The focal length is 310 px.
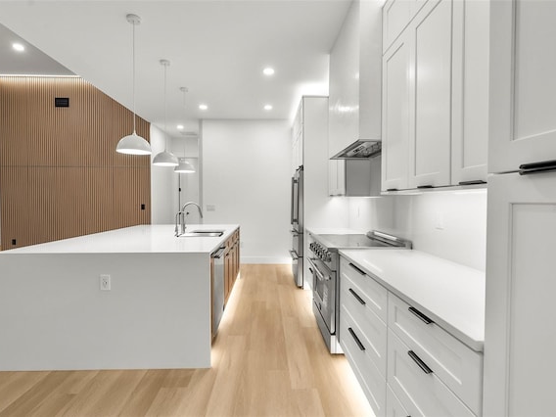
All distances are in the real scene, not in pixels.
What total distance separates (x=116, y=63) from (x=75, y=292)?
111 inches

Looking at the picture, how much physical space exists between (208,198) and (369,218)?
3686 mm

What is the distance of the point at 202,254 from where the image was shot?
2.35 meters

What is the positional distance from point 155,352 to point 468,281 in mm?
2155

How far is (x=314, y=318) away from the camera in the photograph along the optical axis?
333cm

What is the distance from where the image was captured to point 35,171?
228 inches

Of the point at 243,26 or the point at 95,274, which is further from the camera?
the point at 243,26

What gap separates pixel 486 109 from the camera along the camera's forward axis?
48.2 inches

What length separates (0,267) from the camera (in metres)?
2.23

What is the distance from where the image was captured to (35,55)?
4.48m

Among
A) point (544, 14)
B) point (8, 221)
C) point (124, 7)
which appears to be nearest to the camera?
point (544, 14)

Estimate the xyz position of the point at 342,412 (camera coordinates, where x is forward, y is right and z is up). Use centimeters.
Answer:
(186, 39, -123)

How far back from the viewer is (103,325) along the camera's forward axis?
2280 millimetres

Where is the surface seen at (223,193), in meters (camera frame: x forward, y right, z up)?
(6.20, -1.10, 0.31)

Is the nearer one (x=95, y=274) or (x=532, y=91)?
(x=532, y=91)

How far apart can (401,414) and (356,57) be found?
2381 millimetres

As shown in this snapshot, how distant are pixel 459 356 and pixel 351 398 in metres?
1.27

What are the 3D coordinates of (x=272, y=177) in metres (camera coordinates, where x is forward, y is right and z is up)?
(6.23, -0.11, 0.63)

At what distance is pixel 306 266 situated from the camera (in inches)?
174

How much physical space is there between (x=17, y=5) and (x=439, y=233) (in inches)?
153

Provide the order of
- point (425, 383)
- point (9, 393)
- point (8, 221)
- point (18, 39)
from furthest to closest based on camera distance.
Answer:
1. point (8, 221)
2. point (18, 39)
3. point (9, 393)
4. point (425, 383)

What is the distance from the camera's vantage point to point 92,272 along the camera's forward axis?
7.48 ft

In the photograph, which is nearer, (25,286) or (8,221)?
(25,286)
